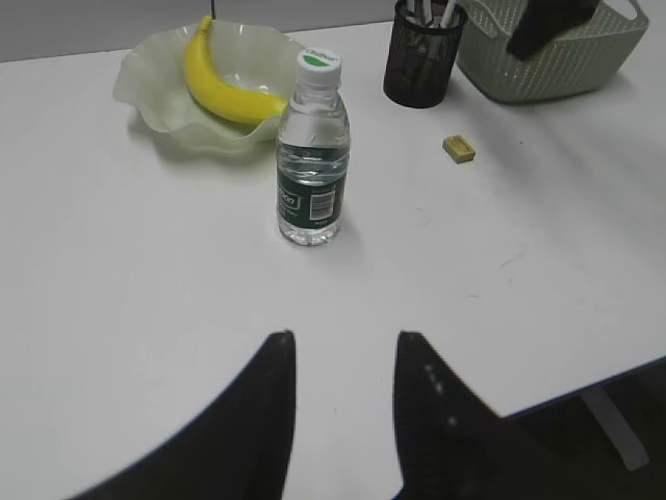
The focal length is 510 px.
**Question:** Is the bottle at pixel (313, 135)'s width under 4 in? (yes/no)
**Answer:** yes

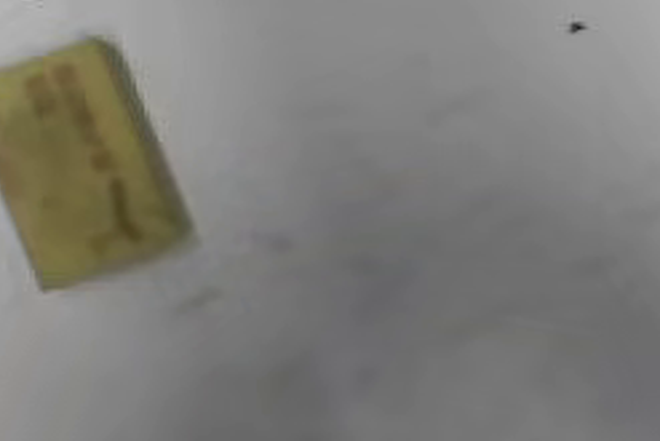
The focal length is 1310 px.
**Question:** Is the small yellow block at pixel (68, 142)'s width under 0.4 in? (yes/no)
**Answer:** no

